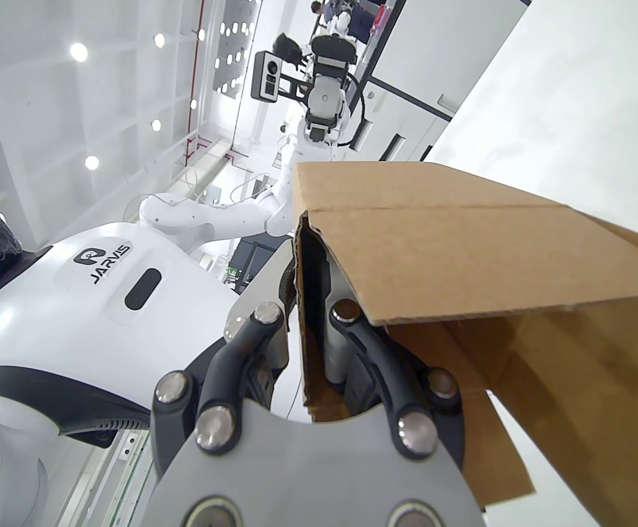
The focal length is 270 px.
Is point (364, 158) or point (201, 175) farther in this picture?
point (201, 175)

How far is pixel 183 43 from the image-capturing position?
15.544 feet

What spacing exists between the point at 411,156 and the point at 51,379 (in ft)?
3.584

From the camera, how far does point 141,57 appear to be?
12.849 feet

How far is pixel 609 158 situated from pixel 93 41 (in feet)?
16.848

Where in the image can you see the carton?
[479, 252]

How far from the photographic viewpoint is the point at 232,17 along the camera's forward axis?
514.4cm

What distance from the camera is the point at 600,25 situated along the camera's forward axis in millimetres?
308

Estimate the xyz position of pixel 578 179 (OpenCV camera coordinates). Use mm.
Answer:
(325, -103, 304)

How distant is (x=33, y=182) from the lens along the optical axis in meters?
3.024

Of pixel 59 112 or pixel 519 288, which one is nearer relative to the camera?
pixel 519 288

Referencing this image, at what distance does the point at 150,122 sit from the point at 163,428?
6.005m

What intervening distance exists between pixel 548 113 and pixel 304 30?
253.11 inches

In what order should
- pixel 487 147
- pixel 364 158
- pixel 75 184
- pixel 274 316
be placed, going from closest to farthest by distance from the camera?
1. pixel 274 316
2. pixel 487 147
3. pixel 364 158
4. pixel 75 184

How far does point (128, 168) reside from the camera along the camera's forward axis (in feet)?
14.686

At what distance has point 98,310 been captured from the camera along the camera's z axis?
0.318m

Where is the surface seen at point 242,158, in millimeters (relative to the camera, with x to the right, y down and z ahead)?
(-1873, -2498, 6356)

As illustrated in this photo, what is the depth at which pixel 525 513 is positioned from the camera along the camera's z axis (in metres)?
0.251
